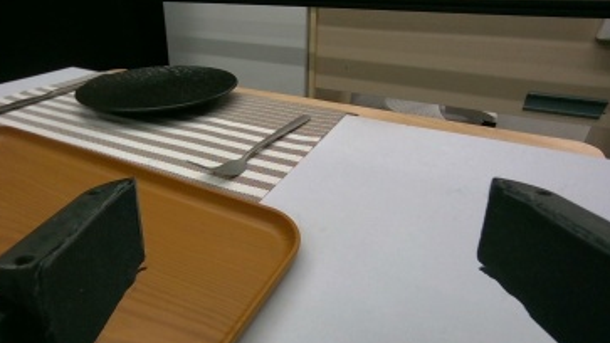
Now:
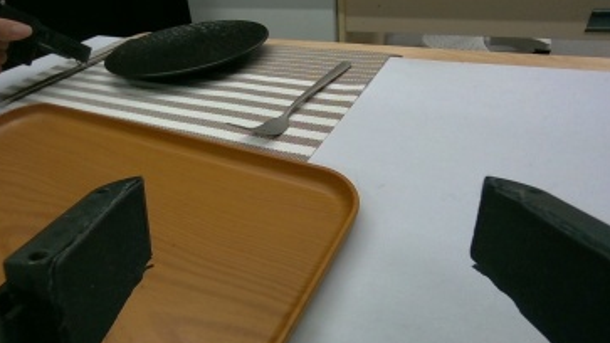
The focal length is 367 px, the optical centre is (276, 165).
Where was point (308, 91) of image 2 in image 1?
[267, 138]
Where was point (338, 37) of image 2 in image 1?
[307, 93]
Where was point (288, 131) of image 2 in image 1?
[244, 174]
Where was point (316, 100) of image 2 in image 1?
[274, 147]
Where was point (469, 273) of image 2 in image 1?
[391, 311]
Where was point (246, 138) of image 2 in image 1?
[203, 177]
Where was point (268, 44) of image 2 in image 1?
[236, 92]
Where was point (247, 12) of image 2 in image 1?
[224, 61]
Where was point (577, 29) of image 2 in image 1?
[516, 107]
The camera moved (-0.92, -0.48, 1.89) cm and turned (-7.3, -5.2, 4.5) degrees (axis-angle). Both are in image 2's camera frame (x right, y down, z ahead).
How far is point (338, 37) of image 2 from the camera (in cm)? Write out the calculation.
Match in image 1: (307, 93)
Lens distortion: small
Corrected for the turn = (307, 93) rotated by (7.3, 5.2, -4.5) degrees = (335, 38)
Parallax in x = 335 - 338 = -3 px, too small to triangulate
Estimated depth ≈ 149.4 cm
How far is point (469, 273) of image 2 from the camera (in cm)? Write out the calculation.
Match in image 1: (391, 311)
Lens distortion: small
Corrected for the turn = (391, 311) rotated by (7.3, 5.2, -4.5) degrees = (433, 253)
Parallax in x = 433 - 469 = -36 px
Pixels from centre = 433 - 276 = 157 px
Depth = (focal length · move right - pixels from centre · move ahead) / parallax = (367 · (-0.92) - 157 · 1.89) / (-36) = (-337.64 - 296.73) / (-36) = -634.37 / (-36) = 17.6 cm
